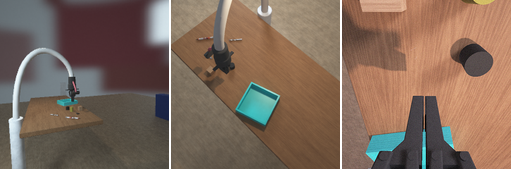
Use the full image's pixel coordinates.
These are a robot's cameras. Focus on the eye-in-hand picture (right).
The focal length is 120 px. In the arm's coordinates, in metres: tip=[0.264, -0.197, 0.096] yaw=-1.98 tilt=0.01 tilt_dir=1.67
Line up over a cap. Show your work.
Cap: pixel (476, 60)
Going straight down, the gripper lands at: (425, 71)
Gap right in the picture ~ 0.055 m
Gap up in the picture ~ 0.028 m
Picture right, in the arm's axes = (cos(yaw), sin(yaw)) = (cos(-1.98), sin(-1.98)) = (-0.398, -0.917)
Picture up, in the arm's axes = (-sin(yaw), cos(yaw)) = (0.917, -0.398)
Move = gap right * picture right + gap up * picture up = 0.055 * (-0.398, -0.917) + 0.028 * (0.917, -0.398) = (0.004, -0.062) m
Goal = tip + move = (0.264, -0.197) + (0.004, -0.062) = (0.268, -0.259) m
Length of the move = sqrt(0.004**2 + (-0.062)**2) = 0.062 m
Already lined up (within 0.02 m)? 0.062 >= 0.02, so no
